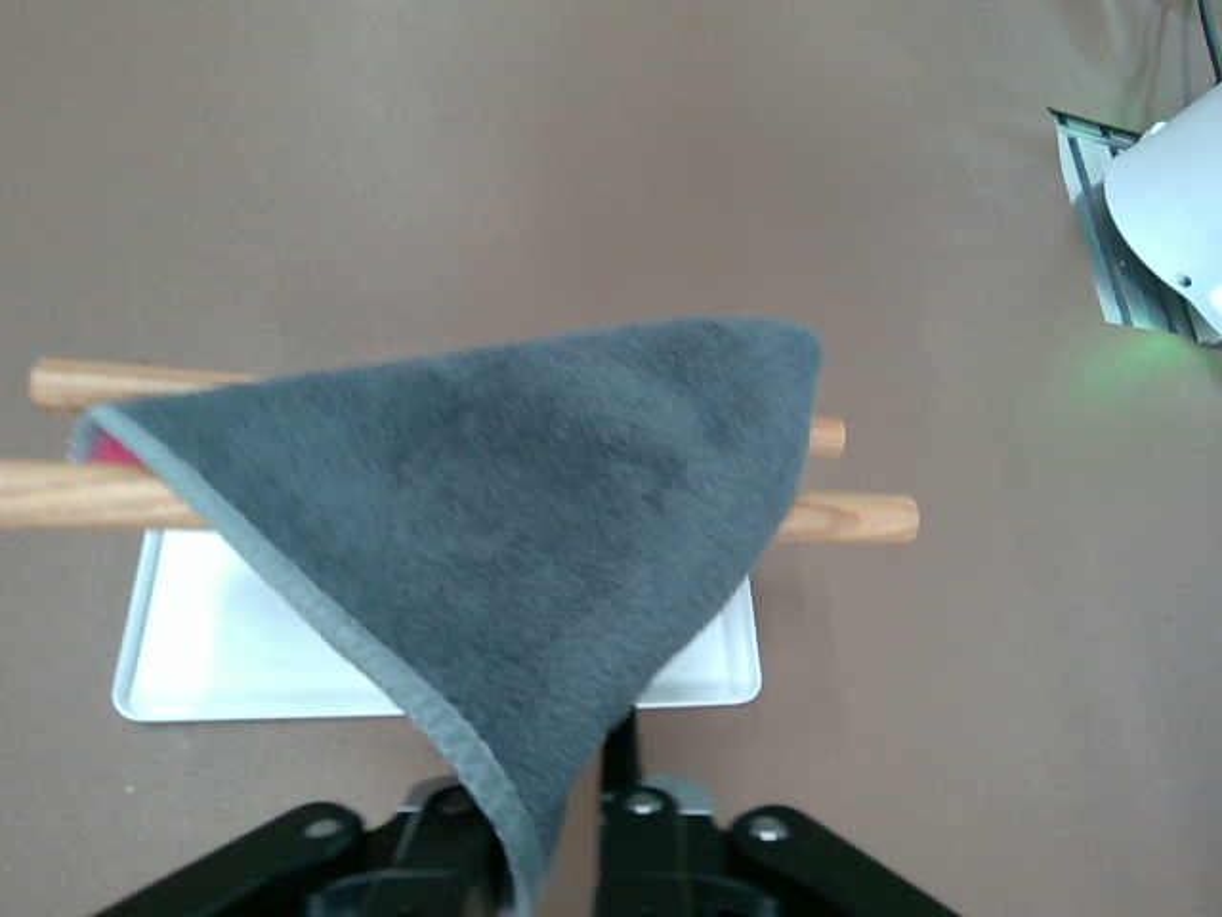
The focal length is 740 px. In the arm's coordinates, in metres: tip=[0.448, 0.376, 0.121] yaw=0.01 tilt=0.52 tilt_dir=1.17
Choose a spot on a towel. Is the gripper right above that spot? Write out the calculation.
Towel: pixel (506, 526)
Spot straight below the gripper: (570, 746)
Offset right in the picture ≈ -0.018 m
Offset up in the picture ≈ 0.043 m
Picture right, in the arm's axes = (cos(yaw), sin(yaw)) = (cos(0.01), sin(0.01)) = (1.000, 0.010)
Picture up, in the arm's axes = (-sin(yaw), cos(yaw)) = (-0.010, 1.000)
Move = offset right × picture right + offset up × picture up = -0.018 × (1.000, 0.010) + 0.043 × (-0.010, 1.000) = (-0.018, 0.043) m
Goal = tip + move = (0.448, 0.376) + (-0.018, 0.043) = (0.430, 0.419) m
Distance to move = √((-0.018)² + 0.043²) = 0.047 m
Lined up (within 0.02 m)? 0.047 ≥ 0.02, so no
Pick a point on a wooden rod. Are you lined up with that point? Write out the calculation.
Wooden rod: pixel (65, 386)
Spot straight below the gripper: (570, 746)
Offset right in the picture ≈ -0.108 m
Offset up in the picture ≈ 0.070 m
Picture right, in the arm's axes = (cos(yaw), sin(yaw)) = (cos(0.01), sin(0.01)) = (1.000, 0.010)
Picture up, in the arm's axes = (-sin(yaw), cos(yaw)) = (-0.010, 1.000)
Move = offset right × picture right + offset up × picture up = -0.108 × (1.000, 0.010) + 0.070 × (-0.010, 1.000) = (-0.109, 0.069) m
Goal = tip + move = (0.448, 0.376) + (-0.109, 0.069) = (0.339, 0.445) m
Distance to move = √((-0.109)² + 0.069²) = 0.129 m
Lined up (within 0.02 m)? 0.129 ≥ 0.02, so no
